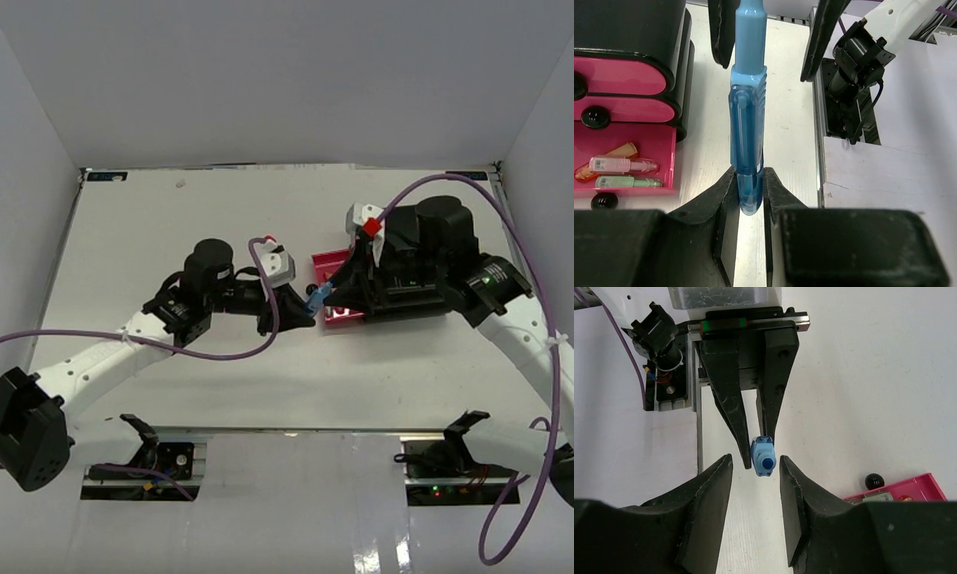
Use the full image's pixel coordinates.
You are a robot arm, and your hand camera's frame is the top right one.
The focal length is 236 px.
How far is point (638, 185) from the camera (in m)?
0.324
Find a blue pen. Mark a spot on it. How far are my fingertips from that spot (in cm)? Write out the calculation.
Where the fingertips would meet: at (752, 172), depth ≈ 14.9 cm
Blue pen: at (748, 119), depth ≈ 9.0 cm
Ahead = object depth - fingertip depth = 9.0 - 14.9 = -5.9 cm
Right of the fingertips ≈ 0.0 cm
Down from the fingertips ≈ -2.7 cm
Total distance = √(ahead² + right² + down²) = √((-5.9)² + 0.0² + (-2.7)²) = 6.5 cm
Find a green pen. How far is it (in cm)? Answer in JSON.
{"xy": [624, 182], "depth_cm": 32.0}
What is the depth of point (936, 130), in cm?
49.8
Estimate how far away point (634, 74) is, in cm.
24.1
